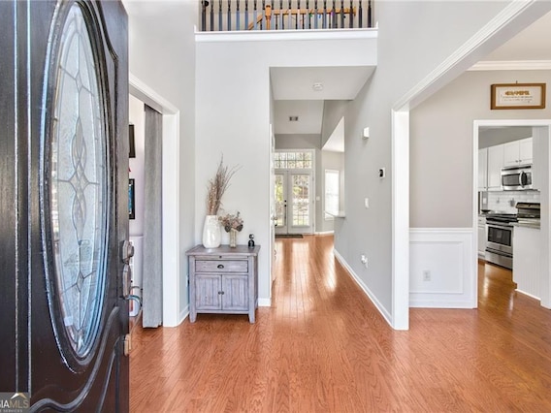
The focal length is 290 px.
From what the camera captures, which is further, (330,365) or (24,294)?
(330,365)

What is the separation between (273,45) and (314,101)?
135 inches

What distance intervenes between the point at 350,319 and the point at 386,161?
1.67 m

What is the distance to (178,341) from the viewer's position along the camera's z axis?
100 inches

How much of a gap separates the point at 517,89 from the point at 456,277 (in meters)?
2.26

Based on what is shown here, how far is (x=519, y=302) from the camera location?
339cm

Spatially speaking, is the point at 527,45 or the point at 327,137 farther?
the point at 327,137

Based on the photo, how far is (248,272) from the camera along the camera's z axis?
9.55ft

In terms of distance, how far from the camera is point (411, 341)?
2.51m

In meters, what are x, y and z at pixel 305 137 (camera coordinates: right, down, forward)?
(0.98, -2.27, 9.46)

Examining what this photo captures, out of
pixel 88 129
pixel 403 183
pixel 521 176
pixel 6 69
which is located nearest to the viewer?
pixel 6 69

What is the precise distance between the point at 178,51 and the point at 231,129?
90cm

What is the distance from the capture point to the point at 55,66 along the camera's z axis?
676 mm

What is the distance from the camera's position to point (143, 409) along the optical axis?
5.67 ft

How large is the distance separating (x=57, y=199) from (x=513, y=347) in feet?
10.7

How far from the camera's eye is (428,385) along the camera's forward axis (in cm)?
193

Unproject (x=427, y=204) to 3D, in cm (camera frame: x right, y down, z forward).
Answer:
(174, -3, 329)

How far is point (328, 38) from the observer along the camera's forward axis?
10.6 ft

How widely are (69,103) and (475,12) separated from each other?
6.84ft

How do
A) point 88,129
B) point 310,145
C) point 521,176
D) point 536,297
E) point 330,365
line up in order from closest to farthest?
point 88,129 < point 330,365 < point 536,297 < point 521,176 < point 310,145

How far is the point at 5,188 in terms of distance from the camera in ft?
1.74

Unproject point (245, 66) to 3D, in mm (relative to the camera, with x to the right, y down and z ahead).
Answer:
(-331, -1578, 3256)

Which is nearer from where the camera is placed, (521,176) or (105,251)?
(105,251)
